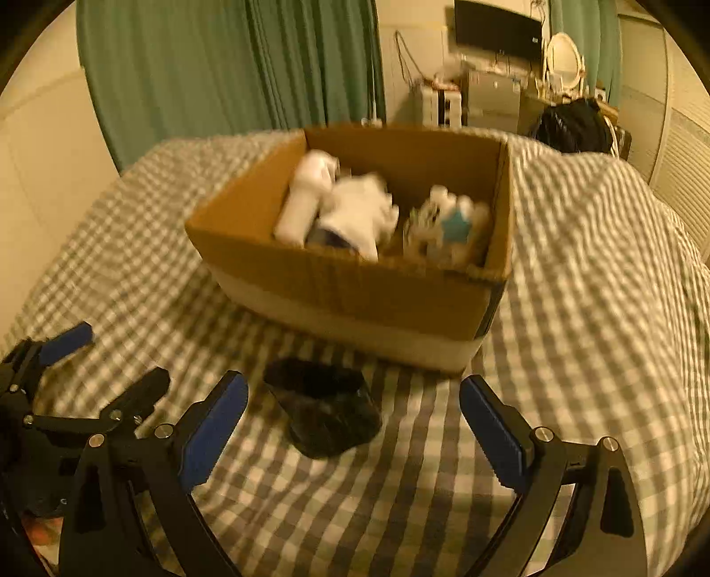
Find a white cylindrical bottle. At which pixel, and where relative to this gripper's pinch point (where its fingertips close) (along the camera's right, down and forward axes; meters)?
(305, 199), offset (-0.049, -0.133, 0.125)

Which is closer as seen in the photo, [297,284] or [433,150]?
[297,284]

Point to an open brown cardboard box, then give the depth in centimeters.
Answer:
(355, 284), 12.5 centimeters

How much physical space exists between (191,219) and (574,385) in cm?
28.7

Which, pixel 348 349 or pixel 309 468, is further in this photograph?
pixel 348 349

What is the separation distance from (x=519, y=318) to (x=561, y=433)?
104mm

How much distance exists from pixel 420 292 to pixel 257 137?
0.527 metres

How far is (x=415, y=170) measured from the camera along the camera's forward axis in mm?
249

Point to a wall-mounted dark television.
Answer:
(497, 26)

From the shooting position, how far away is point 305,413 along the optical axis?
0.142m

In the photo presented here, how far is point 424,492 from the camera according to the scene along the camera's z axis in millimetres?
109

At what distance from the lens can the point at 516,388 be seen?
0.472ft

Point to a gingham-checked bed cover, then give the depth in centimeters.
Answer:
(577, 289), 16.9 centimeters

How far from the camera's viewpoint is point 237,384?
0.313 feet

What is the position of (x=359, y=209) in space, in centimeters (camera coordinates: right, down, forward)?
(0.5, -7.7, 23.0)

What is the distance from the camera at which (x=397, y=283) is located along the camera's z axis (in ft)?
0.370

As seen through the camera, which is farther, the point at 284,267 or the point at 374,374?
the point at 374,374

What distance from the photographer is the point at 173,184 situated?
0.311 metres

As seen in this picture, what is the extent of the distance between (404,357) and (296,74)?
7.703 ft

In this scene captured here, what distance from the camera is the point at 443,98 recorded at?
1303 millimetres

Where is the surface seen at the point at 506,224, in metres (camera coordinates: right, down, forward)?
(0.077, -0.037, 0.119)
